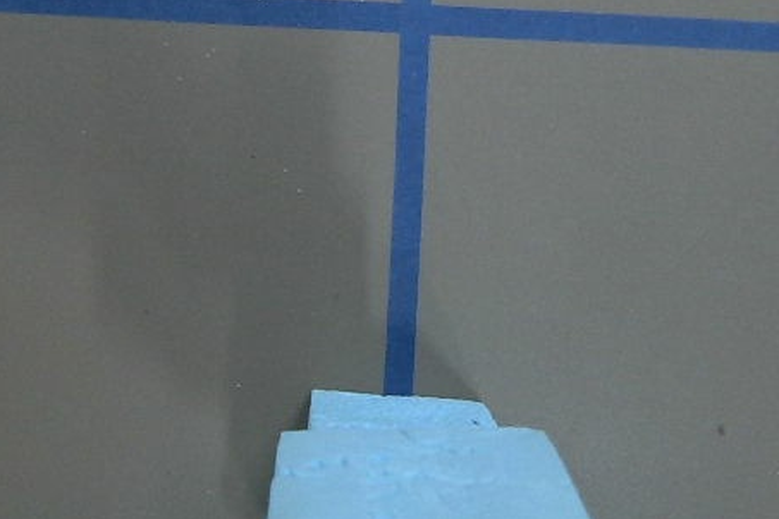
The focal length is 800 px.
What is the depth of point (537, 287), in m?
0.271
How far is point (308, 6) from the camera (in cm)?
26.3
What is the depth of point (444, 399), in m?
0.270
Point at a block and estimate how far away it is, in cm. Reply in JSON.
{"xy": [334, 408], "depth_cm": 26.0}
